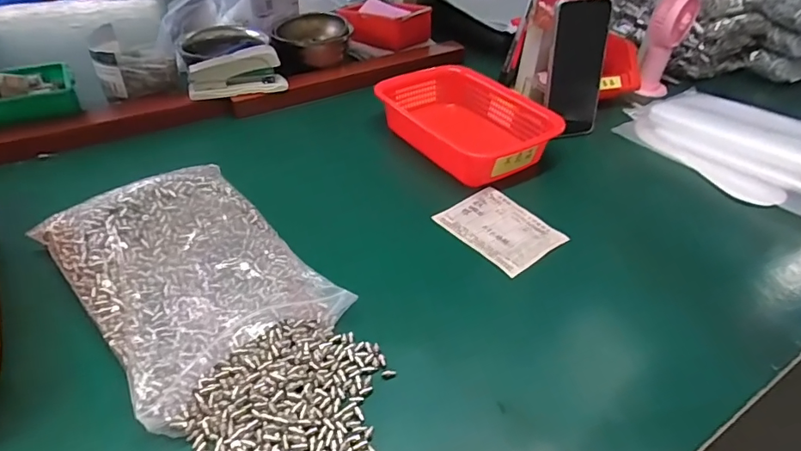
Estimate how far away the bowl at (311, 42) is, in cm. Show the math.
Edge pixels: (271, 34), (352, 34)
Physical size: about 12.7 cm
Size in the image = 352 - 271 = 81 px
Focal length: about 490 px
Depth = focal length * physical size / size in the image = 490 * 12.7 / 81 = 76.8 cm
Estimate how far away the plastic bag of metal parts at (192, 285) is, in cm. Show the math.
Edge pixels: (31, 229), (184, 436)
Physical size: about 20.9 cm
Size in the image = sqrt((184 - 31)^2 + (436 - 229)^2) = 257 px
Depth = focal length * physical size / size in the image = 490 * 20.9 / 257 = 39.8 cm
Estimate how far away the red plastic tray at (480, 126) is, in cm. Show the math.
Edge pixels: (380, 81), (535, 164)
Physical size: about 22.5 cm
Size in the image = sqrt((535 - 380)^2 + (164 - 81)^2) = 176 px
Depth = focal length * physical size / size in the image = 490 * 22.5 / 176 = 62.6 cm
